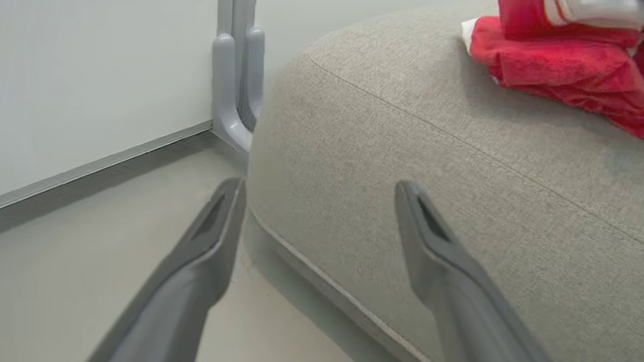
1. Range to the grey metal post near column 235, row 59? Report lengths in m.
In this image, the depth of the grey metal post near column 235, row 59 is roughly 0.694 m.
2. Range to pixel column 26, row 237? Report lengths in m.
In this image, the depth of pixel column 26, row 237 is roughly 0.541 m.
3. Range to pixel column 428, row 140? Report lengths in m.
In this image, the depth of pixel column 428, row 140 is roughly 0.331 m.
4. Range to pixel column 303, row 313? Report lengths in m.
In this image, the depth of pixel column 303, row 313 is roughly 0.546 m.
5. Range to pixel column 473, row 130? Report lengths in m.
In this image, the depth of pixel column 473, row 130 is roughly 0.324 m.
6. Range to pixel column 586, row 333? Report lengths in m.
In this image, the depth of pixel column 586, row 333 is roughly 0.275 m.
